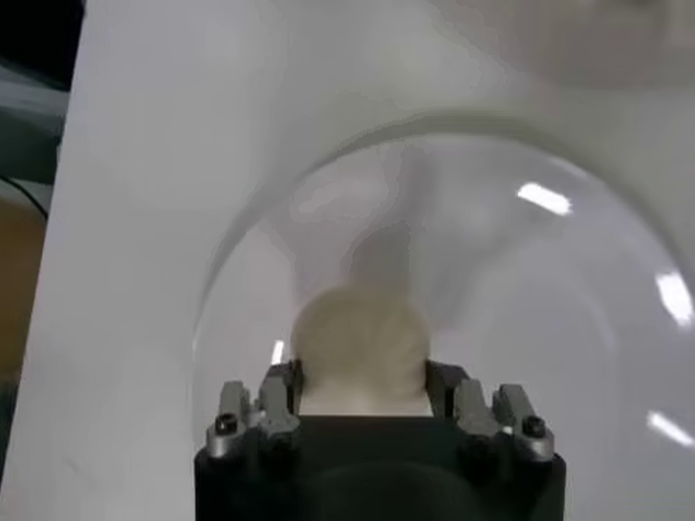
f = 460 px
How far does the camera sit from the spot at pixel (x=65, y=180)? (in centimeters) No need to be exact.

Approximately 30 cm.

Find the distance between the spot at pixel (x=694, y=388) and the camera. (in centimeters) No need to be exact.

29 cm from the camera.

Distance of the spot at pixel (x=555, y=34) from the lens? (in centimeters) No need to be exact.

30 cm.

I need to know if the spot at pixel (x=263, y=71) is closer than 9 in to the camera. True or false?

false

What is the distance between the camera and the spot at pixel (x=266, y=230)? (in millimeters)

Maybe 273 mm.

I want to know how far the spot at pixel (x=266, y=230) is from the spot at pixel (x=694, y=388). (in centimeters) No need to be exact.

Somewhere around 28 cm.

